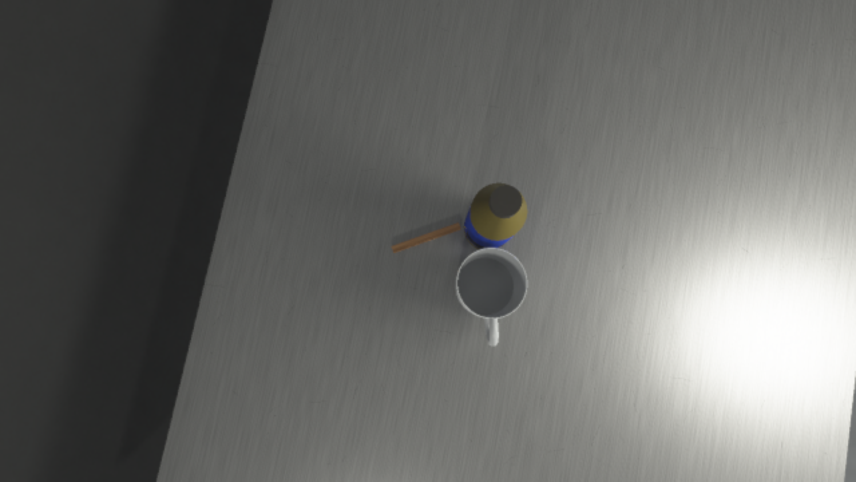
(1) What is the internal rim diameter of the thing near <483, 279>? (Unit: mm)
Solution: 75 mm
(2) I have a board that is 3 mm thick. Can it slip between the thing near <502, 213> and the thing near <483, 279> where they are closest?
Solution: yep
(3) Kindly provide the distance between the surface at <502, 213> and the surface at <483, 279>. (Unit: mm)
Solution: 182 mm
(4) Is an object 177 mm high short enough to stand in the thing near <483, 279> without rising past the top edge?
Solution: nope
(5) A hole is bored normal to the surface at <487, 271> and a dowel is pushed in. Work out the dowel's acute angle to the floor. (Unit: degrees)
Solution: 90°
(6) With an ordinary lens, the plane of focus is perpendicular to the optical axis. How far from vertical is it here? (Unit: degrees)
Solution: 83°
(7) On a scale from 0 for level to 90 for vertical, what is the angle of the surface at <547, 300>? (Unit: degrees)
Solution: 0°
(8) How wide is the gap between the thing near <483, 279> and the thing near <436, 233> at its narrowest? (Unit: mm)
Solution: 40 mm
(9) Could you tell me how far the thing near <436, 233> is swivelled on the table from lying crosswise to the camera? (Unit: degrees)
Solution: 20°
